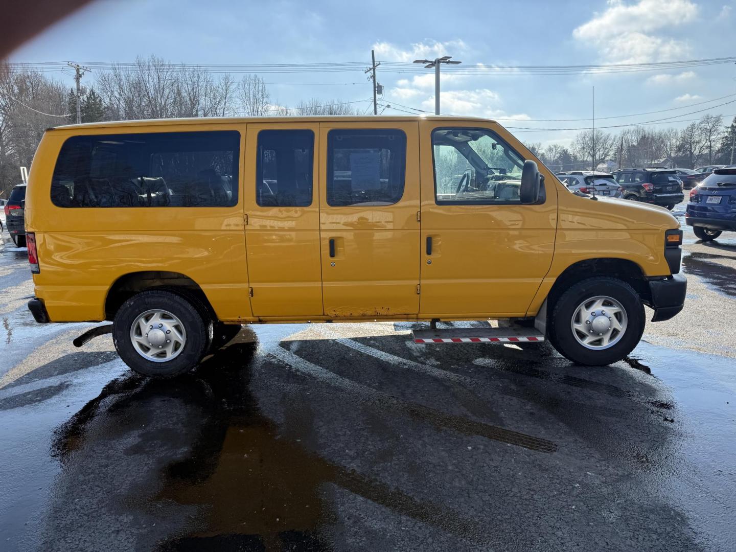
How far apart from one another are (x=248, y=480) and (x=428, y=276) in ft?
7.78

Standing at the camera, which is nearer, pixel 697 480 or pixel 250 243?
pixel 697 480

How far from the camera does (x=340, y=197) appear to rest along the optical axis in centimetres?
439

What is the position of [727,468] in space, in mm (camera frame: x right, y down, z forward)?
(2314, 1238, 3102)

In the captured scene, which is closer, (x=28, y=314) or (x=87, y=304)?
(x=87, y=304)

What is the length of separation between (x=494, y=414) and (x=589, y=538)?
1414mm

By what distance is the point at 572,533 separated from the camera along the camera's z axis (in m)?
2.53

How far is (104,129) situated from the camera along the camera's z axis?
4.40 meters

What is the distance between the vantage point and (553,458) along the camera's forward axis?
128 inches

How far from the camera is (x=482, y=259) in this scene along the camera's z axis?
14.8ft

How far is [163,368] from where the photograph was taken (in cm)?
464

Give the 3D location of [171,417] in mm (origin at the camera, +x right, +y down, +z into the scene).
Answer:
(-1598, 1157, 3930)

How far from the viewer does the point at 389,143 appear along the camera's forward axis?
444 centimetres

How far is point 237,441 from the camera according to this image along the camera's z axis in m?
3.53

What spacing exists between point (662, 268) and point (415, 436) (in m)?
2.99

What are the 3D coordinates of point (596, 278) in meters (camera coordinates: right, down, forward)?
(2.23, 0.02, 4.71)

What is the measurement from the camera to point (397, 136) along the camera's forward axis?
445 cm

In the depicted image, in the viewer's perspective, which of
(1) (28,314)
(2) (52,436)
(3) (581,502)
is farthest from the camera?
(1) (28,314)

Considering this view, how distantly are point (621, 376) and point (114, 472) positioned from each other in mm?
4350

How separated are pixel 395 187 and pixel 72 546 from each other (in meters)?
3.42

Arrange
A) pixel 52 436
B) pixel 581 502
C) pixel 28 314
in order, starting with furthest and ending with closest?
pixel 28 314 > pixel 52 436 > pixel 581 502

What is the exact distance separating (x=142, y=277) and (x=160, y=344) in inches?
26.2

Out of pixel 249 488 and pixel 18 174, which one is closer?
pixel 249 488
